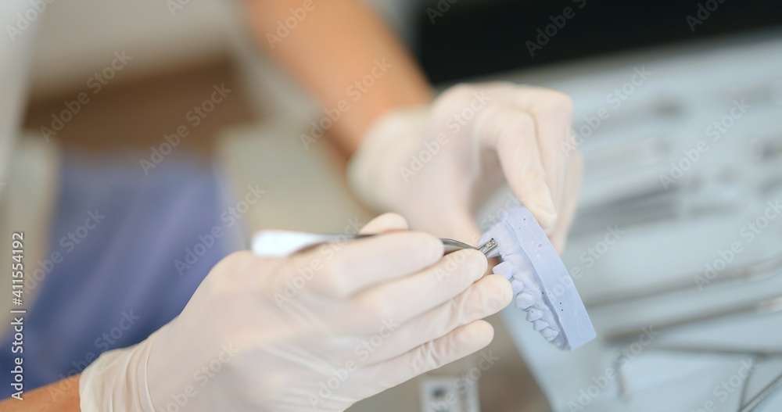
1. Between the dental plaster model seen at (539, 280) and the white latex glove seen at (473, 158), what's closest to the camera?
Pretty sure it's the dental plaster model.
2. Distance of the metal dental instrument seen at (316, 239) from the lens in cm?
36.5 cm.
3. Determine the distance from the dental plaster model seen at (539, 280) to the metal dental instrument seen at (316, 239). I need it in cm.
It's about 11.0 cm.
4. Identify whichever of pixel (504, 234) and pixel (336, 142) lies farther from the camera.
Pixel (336, 142) is further.
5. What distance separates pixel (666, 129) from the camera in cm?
It's 58.8 cm away.
